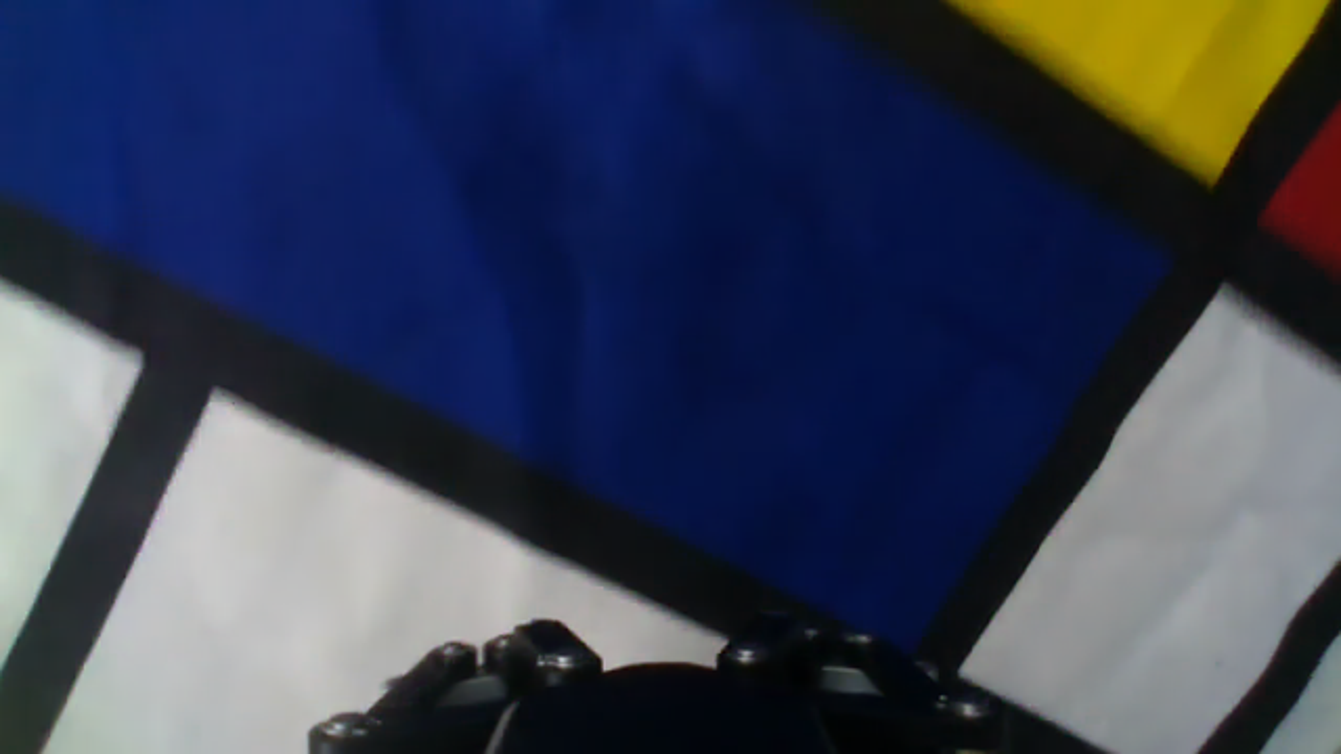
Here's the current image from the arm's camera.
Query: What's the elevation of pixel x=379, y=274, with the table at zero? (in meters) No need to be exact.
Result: Its height is 0.00 meters.
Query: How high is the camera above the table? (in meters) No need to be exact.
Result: It's 0.29 meters up.
